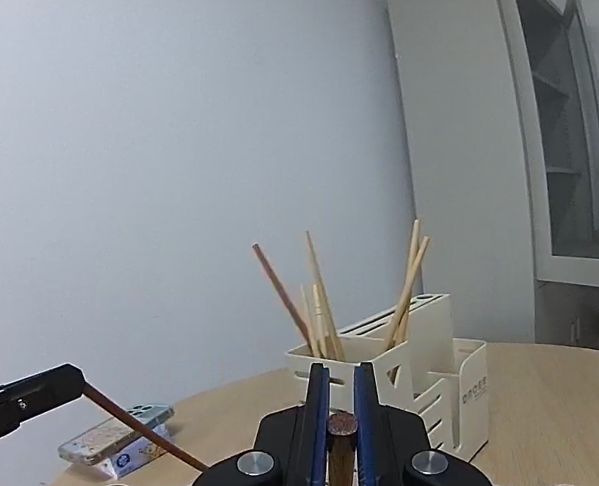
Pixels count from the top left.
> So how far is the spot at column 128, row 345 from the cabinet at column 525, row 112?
Close to 116.6 centimeters.
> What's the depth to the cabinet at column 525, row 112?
Roughly 109.5 centimeters from the viewpoint.
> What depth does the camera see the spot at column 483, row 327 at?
Estimated at 128.0 centimeters.
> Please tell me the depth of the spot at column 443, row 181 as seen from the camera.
I'd estimate 133.9 centimeters.
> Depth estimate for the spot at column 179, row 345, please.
Around 98.2 centimeters.
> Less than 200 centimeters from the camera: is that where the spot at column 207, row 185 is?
Yep
